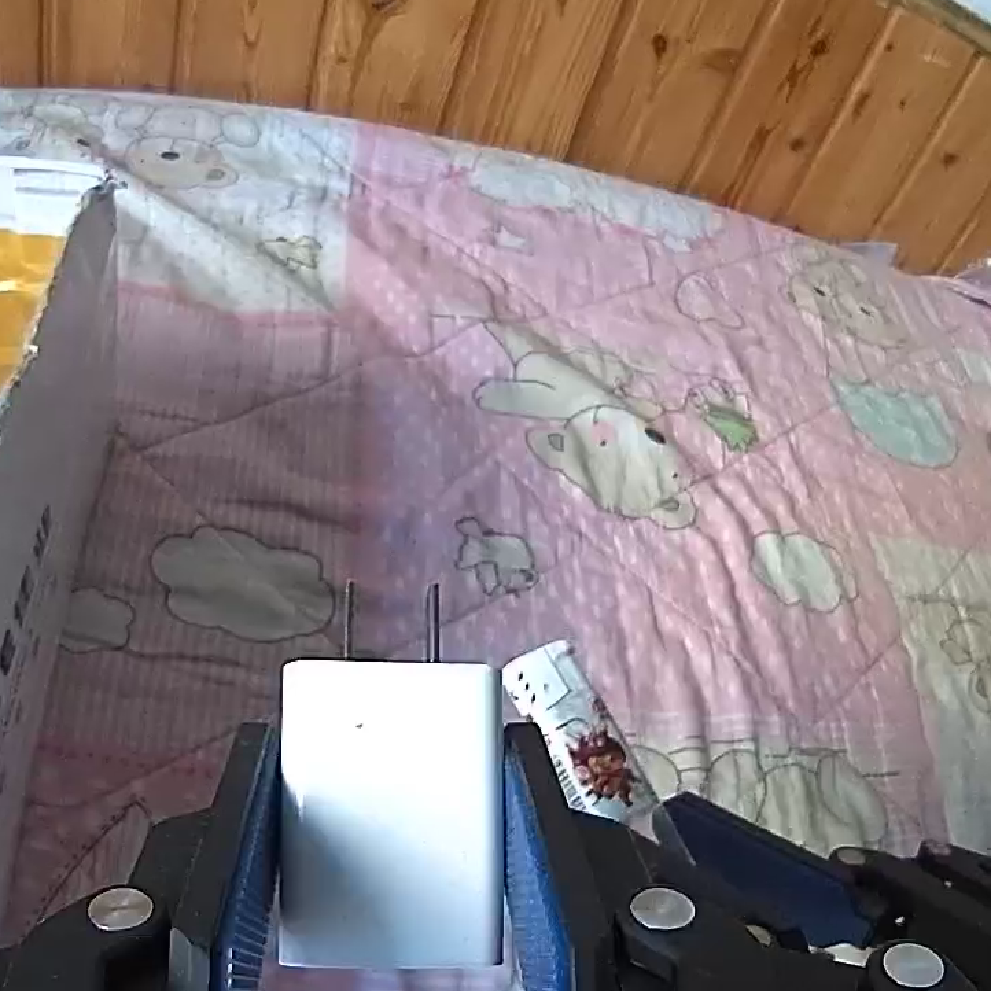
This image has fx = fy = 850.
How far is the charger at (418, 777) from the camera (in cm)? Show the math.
Actual size: about 2.9 cm
Edge pixels: (282, 777), (501, 777)
Size in the image = 501 - 282 = 219 px
Depth = focal length * actual size / size in the image = 850 * 2.9 / 219 = 11.3 cm
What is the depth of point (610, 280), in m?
0.468
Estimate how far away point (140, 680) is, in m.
0.276
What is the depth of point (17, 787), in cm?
22.3
